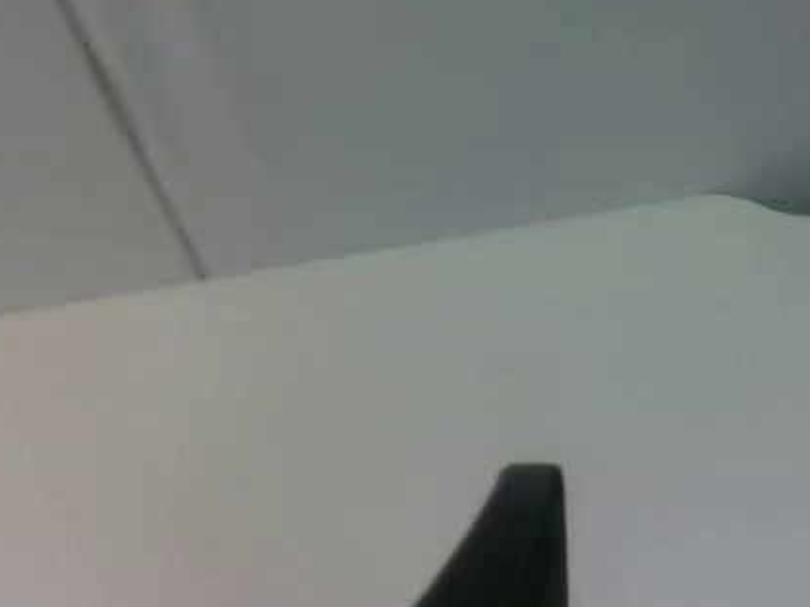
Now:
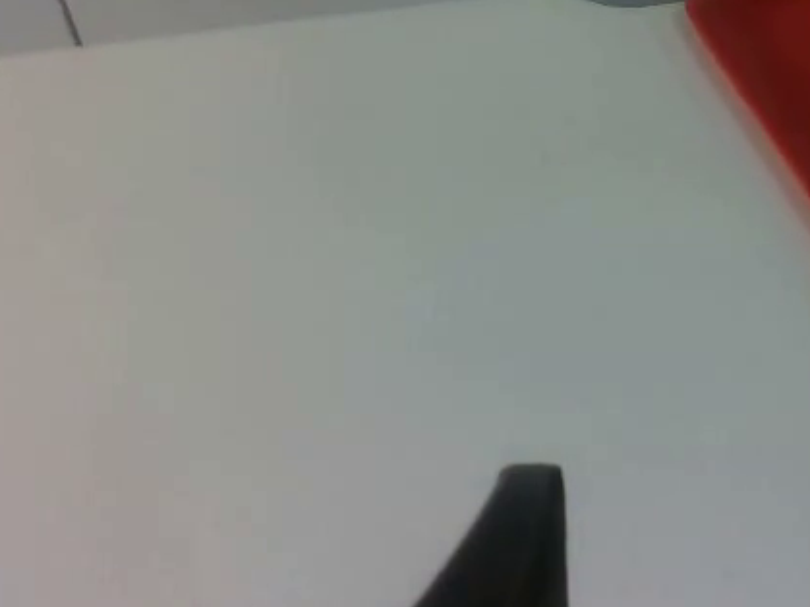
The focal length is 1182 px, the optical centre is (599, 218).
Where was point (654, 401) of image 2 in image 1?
out of view
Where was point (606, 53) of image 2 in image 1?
[786, 285]
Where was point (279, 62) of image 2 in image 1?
[416, 303]
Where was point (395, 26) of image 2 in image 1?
[544, 251]
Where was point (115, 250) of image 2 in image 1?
[231, 566]
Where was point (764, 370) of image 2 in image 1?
out of view
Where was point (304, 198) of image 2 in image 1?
[439, 494]
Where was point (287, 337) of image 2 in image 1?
out of view
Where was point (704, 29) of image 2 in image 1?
out of view
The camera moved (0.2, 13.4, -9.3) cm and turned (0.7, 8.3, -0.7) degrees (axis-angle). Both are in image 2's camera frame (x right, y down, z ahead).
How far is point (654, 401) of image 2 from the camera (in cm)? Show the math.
Same point in image 1: out of view, so can't triangulate
Estimated depth: about 51.2 cm
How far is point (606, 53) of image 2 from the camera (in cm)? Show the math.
Same point in image 1: (786, 285)
Lens distortion: small
Corrected for the turn = (786, 285) rotated by (-0.7, -8.3, 0.7) degrees = (612, 300)
Disparity in y = 300 - 53 = 247 px
Pixels from centre = 300 - 218 = 82 px
Depth = (focal length * move down - pixels from centre * move ahead) / disparity = (1182 * 13.4 - 82 * (-9.3)) / 247 = (15838.8 - (-762.6)) / 247 = 16601.4 / 247 = 67.2 cm
